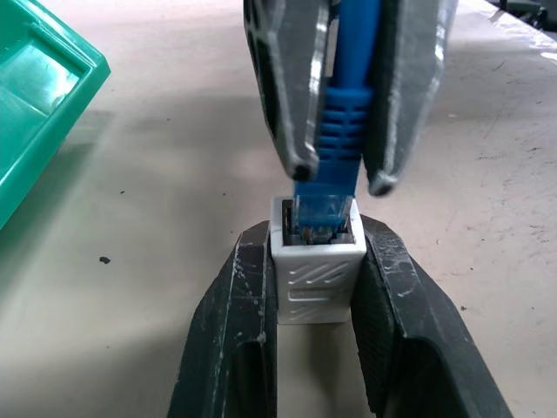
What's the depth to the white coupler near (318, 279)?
Looks like 7.9 cm.
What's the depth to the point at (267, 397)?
Looks like 6.3 cm.
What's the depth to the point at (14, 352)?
Looks like 8.8 cm.
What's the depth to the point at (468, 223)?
Looks like 11.3 cm.
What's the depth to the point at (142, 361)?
Looks like 8.5 cm.
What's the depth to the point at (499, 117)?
Looks like 15.5 cm.
